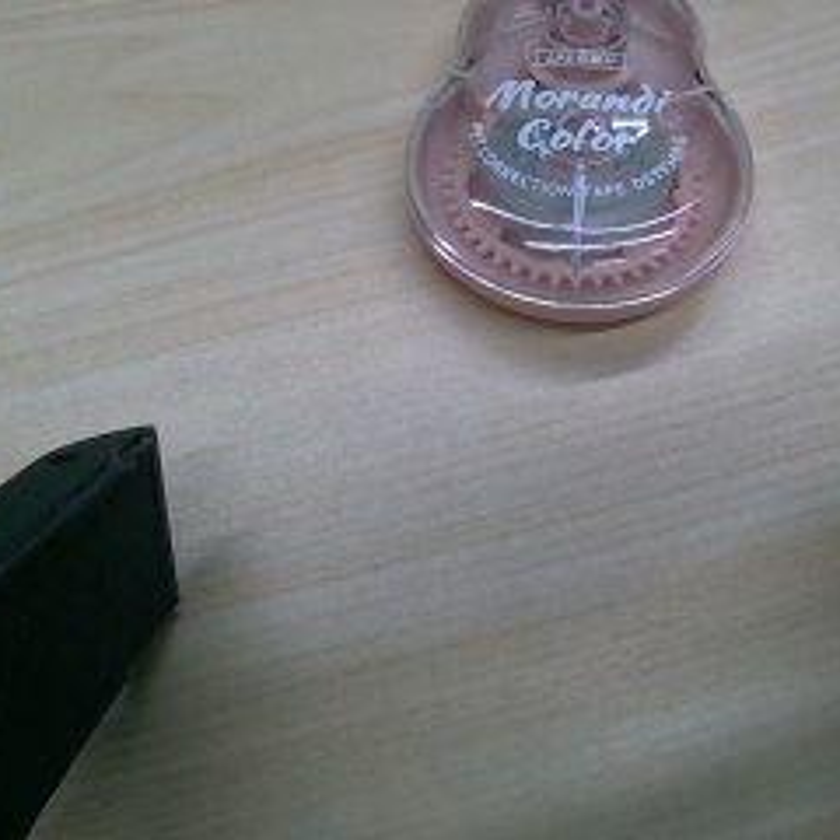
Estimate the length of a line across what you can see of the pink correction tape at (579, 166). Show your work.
Physical span ≈ 5.2 cm
Opposite edges: (411, 161), (750, 161)
Span in the image = 750 − 411 = 339 px
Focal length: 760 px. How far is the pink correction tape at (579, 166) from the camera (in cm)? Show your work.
Depth = focal length × physical span ÷ span in the image = 760 × 5.2 ÷ 339 = 11.7 cm
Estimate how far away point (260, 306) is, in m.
0.117
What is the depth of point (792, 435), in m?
0.106
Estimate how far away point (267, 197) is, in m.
0.126
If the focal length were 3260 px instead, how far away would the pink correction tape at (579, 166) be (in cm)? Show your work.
Depth = focal length × physical span ÷ span in the image = 3260 × 5.2 ÷ 339 = 50.0 cm
